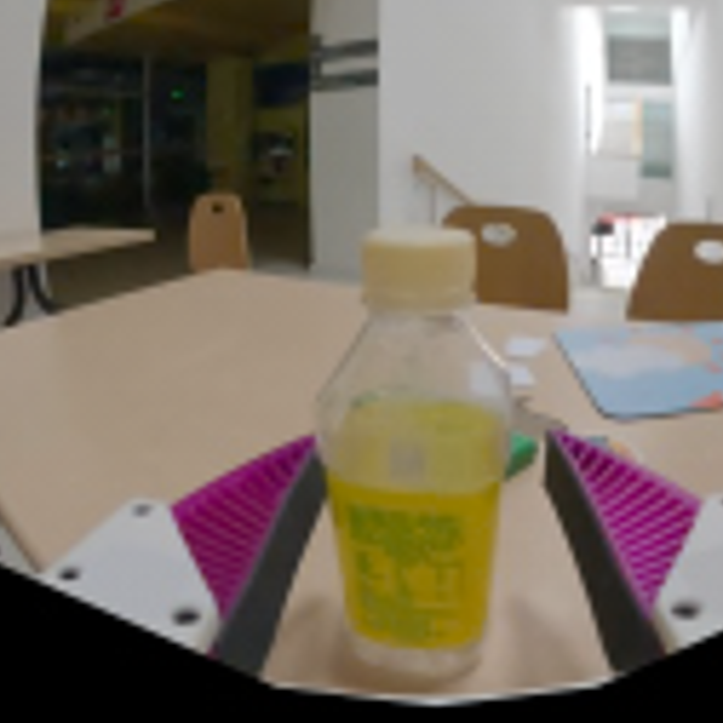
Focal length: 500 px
Can you tell if the spot at (530, 318) is more than 30 centimeters away from the camera? Answer yes or no.
Yes.
What's the depth to the spot at (266, 71)? A rough figure will do. Tell me briefly.
Around 763 centimeters.
Estimate how far the spot at (163, 364) lies from the spot at (243, 410) in the physical scene. A rough figure will do. Tell me briefly.
~14 centimeters
Now find how far the spot at (266, 71) is from the spot at (358, 94). A rough figure will do. Tell me briefly.
Just about 554 centimeters.
Which one is more distant from the lens: the spot at (243, 410) or the spot at (525, 547)? Answer in a sentence.
The spot at (243, 410) sits farther back.
